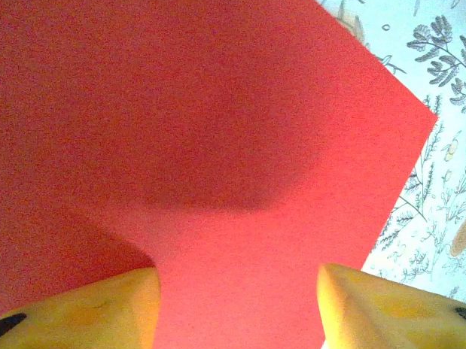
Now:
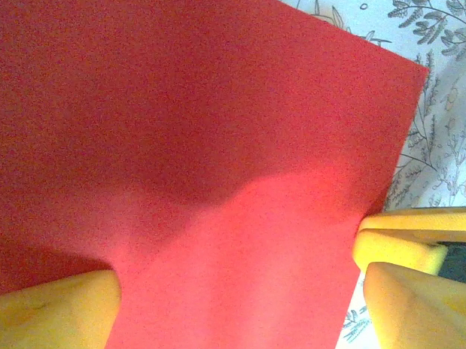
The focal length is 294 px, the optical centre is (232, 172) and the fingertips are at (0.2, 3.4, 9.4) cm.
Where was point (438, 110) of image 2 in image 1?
[438, 159]
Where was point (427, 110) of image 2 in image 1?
[427, 155]
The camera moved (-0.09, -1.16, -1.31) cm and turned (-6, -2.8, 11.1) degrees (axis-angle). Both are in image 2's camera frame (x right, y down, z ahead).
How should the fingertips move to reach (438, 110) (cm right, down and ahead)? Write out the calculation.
In image 1: (438, 159)
Lens distortion: small
Without the rotation = (438, 159) rotated by (6, 2.8, -11.1) degrees = (454, 84)
Shift in y = 84 - 110 = -26 px
Pixels from centre = 84 - 172 = -88 px
Depth = (focal length * move down - pixels from centre * move ahead) / shift = (294 * (-1.16) - (-88) * (-1.31)) / (-26) = (-341.04 - 115.28) / (-26) = -456.32 / (-26) = 17.6 cm
Right of the camera = (x - centre x) * depth / focal length = (438 - 232) * 17.6 / 294 = 12.3 cm
Down from the camera = (y - centre y) * depth / focal length = (110 - 172) * 17.6 / 294 = -3.7 cm
From the fingertips = (right, down, depth) - fingertips = (12.3, -3.7, 17.6) - (0.2, 3.4, 9.4) = (12.1, -7.1, 8.2) cm
Would the fingertips close on that exact spot? no
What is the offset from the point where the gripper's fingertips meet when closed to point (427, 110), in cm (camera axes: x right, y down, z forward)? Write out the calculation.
In image 1: (427, 155)
Lens distortion: small
Without the rotation = (427, 155) rotated by (6, 2.8, -11.1) degrees = (442, 82)
Shift in y = 82 - 110 = -28 px
Pixels from centre = 82 - 172 = -90 px
Depth = (focal length * move down - pixels from centre * move ahead) / shift = (294 * (-1.16) - (-90) * (-1.31)) / (-28) = (-341.04 - 117.9) / (-28) = -458.94 / (-28) = 16.4 cm
Right of the camera = (x - centre x) * depth / focal length = (427 - 232) * 16.4 / 294 = 10.9 cm
Down from the camera = (y - centre y) * depth / focal length = (110 - 172) * 16.4 / 294 = -3.5 cm
From the fingertips = (right, down, depth) - fingertips = (10.9, -3.5, 16.4) - (0.2, 3.4, 9.4) = (10.7, -6.9, 7.0) cm
Would the fingertips close on that exact spot? no
